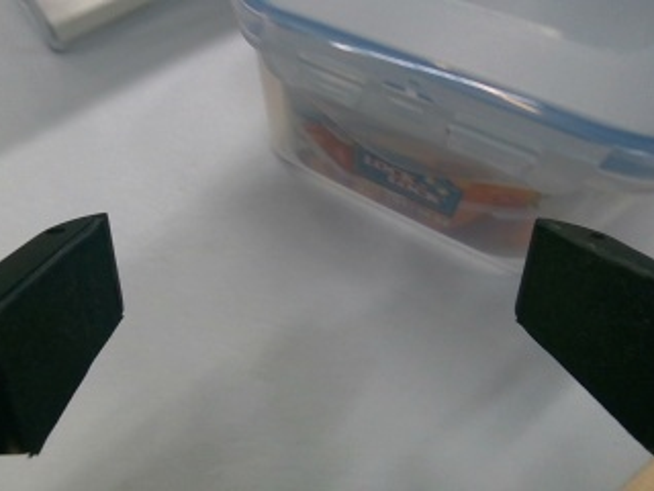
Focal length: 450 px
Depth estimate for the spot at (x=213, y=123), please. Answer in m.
0.184 m
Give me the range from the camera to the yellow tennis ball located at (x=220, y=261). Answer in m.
This photo doesn't show any yellow tennis ball.
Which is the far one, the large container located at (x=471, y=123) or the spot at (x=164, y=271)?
the spot at (x=164, y=271)
